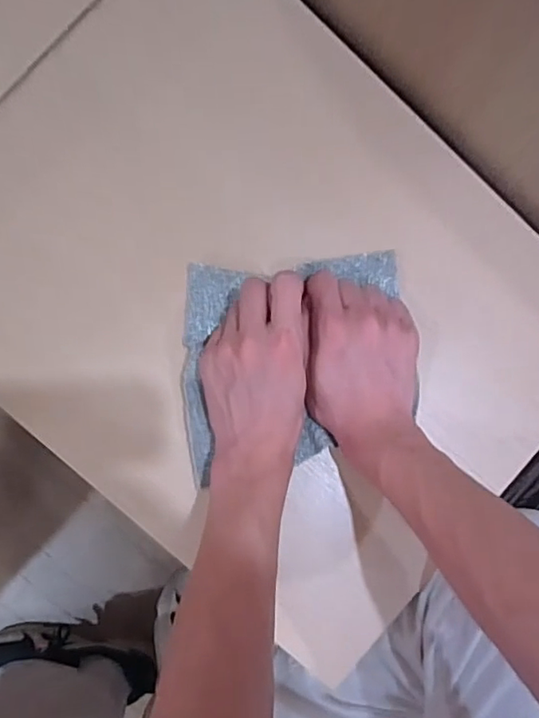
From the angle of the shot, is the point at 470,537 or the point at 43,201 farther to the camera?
the point at 43,201

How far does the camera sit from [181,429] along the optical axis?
453mm

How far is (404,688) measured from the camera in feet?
1.408

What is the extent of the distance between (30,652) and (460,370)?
2.512 feet

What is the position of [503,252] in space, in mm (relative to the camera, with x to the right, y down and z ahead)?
(198, -85, 489)

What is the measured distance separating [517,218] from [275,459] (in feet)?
0.958

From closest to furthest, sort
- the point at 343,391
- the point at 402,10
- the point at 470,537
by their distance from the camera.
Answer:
1. the point at 470,537
2. the point at 343,391
3. the point at 402,10

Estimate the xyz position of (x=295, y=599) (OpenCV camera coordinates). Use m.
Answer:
(0.022, 0.200, 0.435)

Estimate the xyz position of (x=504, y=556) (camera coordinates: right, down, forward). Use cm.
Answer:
(12.8, 10.8, 28.5)

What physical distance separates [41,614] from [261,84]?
0.832 meters

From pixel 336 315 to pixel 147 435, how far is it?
177 millimetres

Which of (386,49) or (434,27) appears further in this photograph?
(386,49)

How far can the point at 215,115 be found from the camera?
510mm

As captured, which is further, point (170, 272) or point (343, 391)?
point (170, 272)

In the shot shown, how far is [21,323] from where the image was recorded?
464 millimetres

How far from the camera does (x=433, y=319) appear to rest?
0.488 metres

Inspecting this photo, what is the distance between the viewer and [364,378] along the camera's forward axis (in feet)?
1.364

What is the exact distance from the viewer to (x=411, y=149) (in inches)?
19.76

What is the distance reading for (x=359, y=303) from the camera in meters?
0.436

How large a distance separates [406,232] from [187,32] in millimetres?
238

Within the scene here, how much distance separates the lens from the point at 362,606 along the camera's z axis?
0.431 metres

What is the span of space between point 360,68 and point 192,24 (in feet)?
0.460

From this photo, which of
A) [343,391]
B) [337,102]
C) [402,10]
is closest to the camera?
[343,391]
